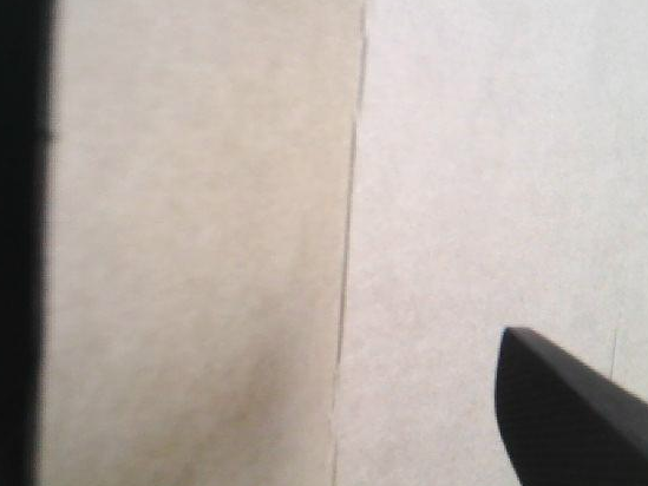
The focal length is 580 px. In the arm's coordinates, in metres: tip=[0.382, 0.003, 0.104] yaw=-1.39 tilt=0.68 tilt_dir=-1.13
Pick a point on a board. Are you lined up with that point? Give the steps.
Board: pixel (198, 205)
Where the gripper would land if it went straight down: (242, 340)
Offset right in the picture ≈ -0.009 m
Offset up in the picture ≈ 0.034 m
Picture right, in the arm's axes = (cos(yaw), sin(yaw)) = (cos(-1.39), sin(-1.39)) = (0.180, -0.984)
Picture up, in the arm's axes = (-sin(yaw), cos(yaw)) = (0.984, 0.180)
Move = offset right × picture right + offset up × picture up = -0.009 × (0.180, -0.984) + 0.034 × (0.984, 0.180) = (0.032, 0.015) m
Target = tip + move = (0.382, 0.003) + (0.032, 0.015) = (0.414, 0.018) m
Length of the move = √(0.032² + 0.015²) = 0.035 m
Lined up (within 0.02 m)? 0.035 ≥ 0.02, so no
